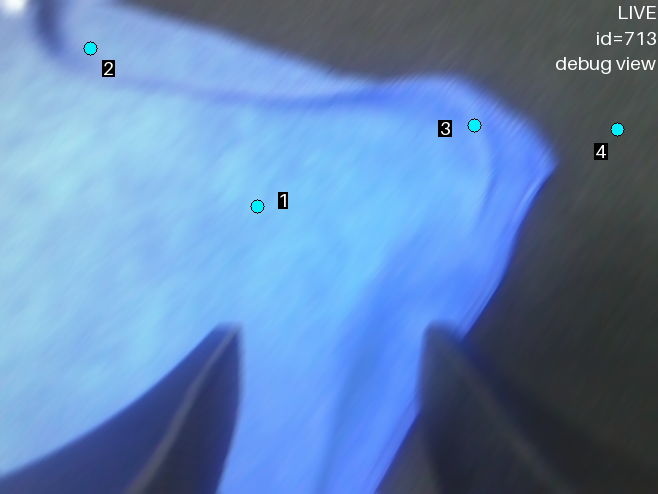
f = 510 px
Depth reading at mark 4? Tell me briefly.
It's about 21.5 cm away.
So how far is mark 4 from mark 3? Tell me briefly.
About 5.9 cm apart.
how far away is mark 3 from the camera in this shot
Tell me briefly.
That's 21.5 cm.
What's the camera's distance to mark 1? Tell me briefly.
Its depth is about 21.5 cm.
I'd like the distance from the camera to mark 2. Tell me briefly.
Close to 24.3 cm.
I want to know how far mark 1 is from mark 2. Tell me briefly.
Just about 11.4 cm.
